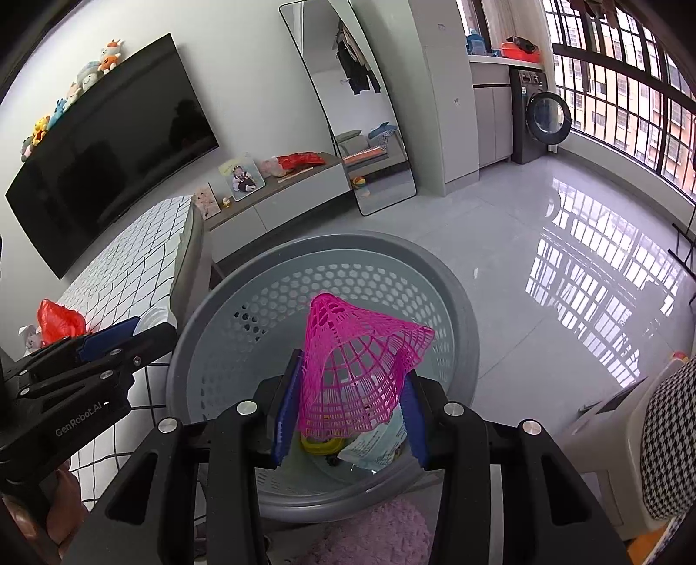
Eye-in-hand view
The real-world distance between the basket @ 452,313 and the washing machine @ 540,121 is approximately two hundred thirty-three centimetres.
The real-world distance between the wrapper @ 373,443 and the low TV cabinet @ 283,191 is approximately one hundred thirty centimetres.
The real-world distance between pixel 340,121 and pixel 441,448 is approximately one hundred fifty-six centimetres.
The real-world distance between pixel 262,205 and pixel 470,231 is approximately one hundred ten centimetres.
The real-world distance between pixel 241,194 and pixel 401,112 is approximately one hundred seven centimetres.
The distance from the camera to the basket @ 452,313 is eighteen centimetres.
